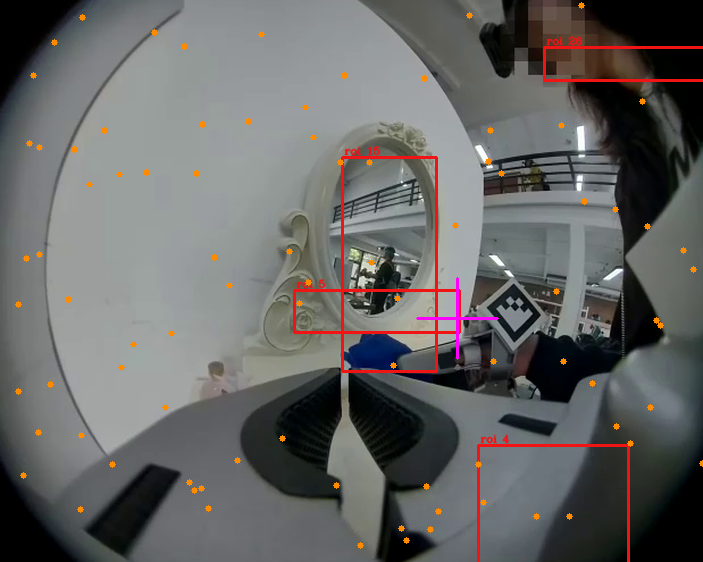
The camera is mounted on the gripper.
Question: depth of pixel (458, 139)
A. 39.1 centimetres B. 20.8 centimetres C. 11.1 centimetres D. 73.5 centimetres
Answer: D

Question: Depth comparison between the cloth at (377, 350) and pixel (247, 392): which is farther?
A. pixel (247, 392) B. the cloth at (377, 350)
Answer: B

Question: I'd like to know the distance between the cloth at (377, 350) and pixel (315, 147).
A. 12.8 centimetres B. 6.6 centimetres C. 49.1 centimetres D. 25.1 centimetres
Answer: C

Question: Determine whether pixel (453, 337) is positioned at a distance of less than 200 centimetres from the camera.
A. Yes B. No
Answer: A

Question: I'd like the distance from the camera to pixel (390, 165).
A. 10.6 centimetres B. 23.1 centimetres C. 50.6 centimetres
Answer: C

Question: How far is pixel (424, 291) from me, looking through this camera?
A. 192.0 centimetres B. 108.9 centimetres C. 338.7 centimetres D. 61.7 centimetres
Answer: D

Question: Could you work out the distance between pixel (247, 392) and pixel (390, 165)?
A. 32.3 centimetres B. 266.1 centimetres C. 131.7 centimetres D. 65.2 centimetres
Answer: D

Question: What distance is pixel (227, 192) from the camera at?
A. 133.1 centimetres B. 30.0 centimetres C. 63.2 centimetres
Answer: B

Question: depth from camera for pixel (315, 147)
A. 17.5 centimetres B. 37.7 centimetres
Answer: B

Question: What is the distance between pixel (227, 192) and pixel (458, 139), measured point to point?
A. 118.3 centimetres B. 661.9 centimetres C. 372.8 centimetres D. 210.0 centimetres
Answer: A

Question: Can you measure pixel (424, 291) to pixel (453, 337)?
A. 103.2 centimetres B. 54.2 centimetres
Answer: B

